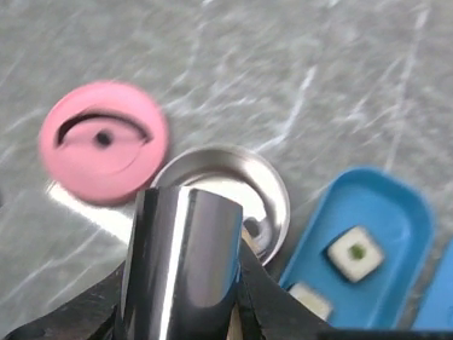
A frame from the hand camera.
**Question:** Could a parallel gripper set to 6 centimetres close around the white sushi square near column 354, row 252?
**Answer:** yes

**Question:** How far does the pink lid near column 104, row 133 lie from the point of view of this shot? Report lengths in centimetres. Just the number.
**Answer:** 46.1

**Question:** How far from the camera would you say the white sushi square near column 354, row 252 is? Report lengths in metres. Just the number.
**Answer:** 0.427

